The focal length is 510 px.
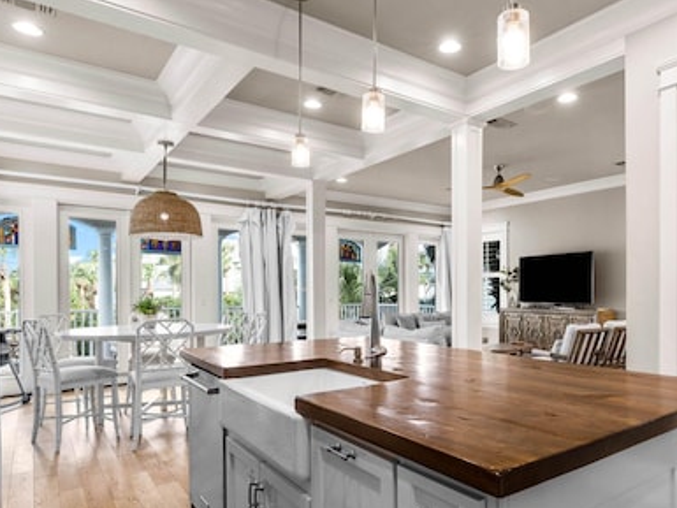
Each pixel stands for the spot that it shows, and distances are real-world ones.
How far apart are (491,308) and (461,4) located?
6.53m

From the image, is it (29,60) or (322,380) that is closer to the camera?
(322,380)

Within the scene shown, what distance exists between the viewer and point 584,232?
7.20m

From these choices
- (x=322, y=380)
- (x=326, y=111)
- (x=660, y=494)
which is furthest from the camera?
(x=326, y=111)

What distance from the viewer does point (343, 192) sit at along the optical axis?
7.90 metres

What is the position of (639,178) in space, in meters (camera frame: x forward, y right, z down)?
(2.66, 1.65, -0.42)

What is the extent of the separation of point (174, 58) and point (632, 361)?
11.6 feet

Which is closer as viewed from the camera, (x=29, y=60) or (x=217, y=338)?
(x=29, y=60)

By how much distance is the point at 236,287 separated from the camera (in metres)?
7.45

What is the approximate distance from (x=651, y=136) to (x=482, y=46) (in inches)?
48.3

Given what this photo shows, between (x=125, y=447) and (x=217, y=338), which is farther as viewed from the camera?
(x=217, y=338)

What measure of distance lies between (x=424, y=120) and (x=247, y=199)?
362cm

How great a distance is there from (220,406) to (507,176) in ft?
19.0

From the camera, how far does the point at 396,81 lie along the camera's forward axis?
3.51 meters

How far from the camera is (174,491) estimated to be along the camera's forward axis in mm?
3082

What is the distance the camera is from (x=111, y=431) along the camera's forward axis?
4.53 m

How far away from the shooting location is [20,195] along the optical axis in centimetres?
606

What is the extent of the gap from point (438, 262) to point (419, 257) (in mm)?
418

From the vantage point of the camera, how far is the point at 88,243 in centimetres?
651

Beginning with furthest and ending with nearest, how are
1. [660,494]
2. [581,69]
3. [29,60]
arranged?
[29,60]
[581,69]
[660,494]

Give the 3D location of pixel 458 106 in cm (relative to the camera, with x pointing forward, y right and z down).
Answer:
(380, 90, -108)

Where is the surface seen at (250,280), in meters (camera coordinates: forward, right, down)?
(7.18, -1.17, 0.39)

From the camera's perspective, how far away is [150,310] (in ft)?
17.8
